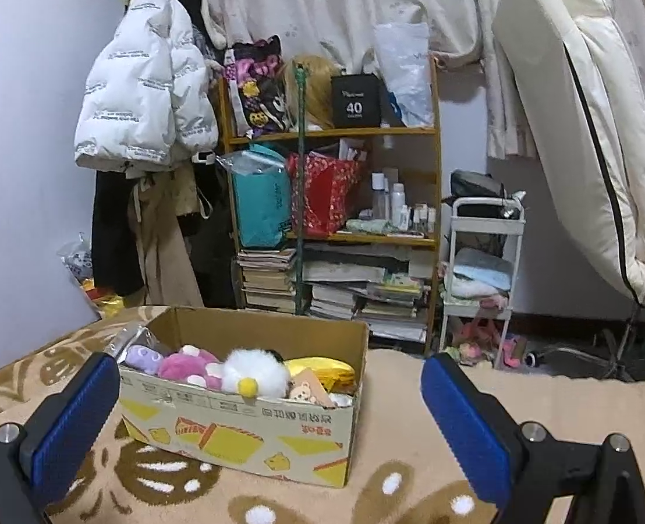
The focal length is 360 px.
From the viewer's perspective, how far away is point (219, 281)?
4.478 ft

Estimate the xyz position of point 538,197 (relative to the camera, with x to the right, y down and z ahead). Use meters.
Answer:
(0.784, -0.221, 1.110)

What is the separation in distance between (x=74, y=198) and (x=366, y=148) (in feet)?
3.633

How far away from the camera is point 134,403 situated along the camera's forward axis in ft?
0.990

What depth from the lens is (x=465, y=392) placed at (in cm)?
8.8

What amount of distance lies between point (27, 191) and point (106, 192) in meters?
0.334

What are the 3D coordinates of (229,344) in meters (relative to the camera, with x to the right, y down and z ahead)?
(-0.113, 0.103, 0.424)

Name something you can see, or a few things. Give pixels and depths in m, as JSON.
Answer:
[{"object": "plush toys", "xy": [255, 369], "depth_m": 0.280}]

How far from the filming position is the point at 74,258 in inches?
42.64

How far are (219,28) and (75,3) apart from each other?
0.672 m

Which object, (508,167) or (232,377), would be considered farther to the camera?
(508,167)

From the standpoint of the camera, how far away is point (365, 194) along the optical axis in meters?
1.205

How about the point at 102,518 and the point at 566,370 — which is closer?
the point at 102,518

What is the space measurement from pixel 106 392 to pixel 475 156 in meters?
1.296

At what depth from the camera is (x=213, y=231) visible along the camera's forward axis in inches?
51.57

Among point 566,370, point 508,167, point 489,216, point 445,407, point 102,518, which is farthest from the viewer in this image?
point 508,167

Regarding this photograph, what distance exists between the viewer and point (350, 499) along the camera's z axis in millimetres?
282

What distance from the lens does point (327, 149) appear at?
1.073 m
